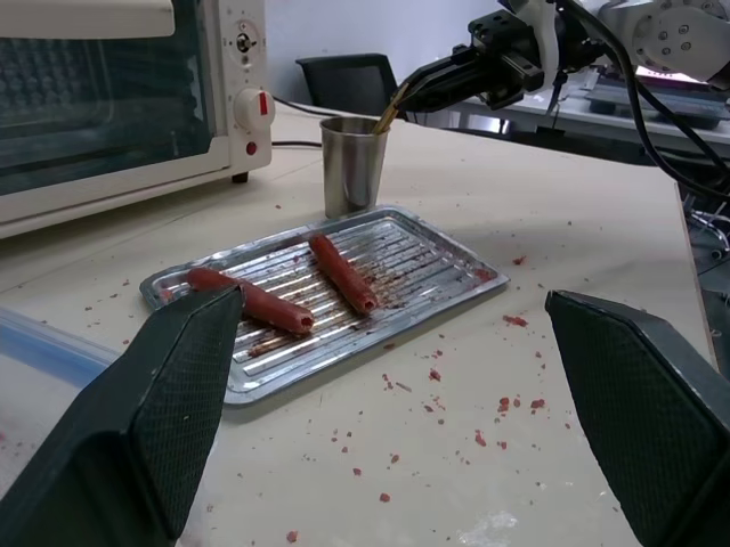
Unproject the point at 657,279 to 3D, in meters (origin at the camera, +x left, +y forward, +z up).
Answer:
(-0.238, 0.356, -0.003)

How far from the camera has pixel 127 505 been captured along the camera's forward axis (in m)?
0.061

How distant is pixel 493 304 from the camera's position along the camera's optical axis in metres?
0.302

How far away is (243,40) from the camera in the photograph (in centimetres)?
38.6

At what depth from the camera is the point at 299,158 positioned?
0.567m

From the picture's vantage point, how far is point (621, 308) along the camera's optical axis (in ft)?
0.271

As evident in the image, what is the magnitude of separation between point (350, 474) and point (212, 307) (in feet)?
0.418

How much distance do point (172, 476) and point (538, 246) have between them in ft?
1.237

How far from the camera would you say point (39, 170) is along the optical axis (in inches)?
12.10

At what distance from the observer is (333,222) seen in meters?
0.384

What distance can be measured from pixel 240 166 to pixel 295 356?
9.76 inches

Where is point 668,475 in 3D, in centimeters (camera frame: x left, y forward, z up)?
(-4.5, 6.4, -2.9)

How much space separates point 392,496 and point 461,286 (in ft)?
0.571

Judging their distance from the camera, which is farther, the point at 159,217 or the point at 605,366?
the point at 159,217

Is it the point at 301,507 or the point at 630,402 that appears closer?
the point at 630,402

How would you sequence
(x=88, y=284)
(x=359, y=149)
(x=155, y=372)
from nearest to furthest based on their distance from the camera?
(x=155, y=372), (x=88, y=284), (x=359, y=149)

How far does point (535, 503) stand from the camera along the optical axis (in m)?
0.176
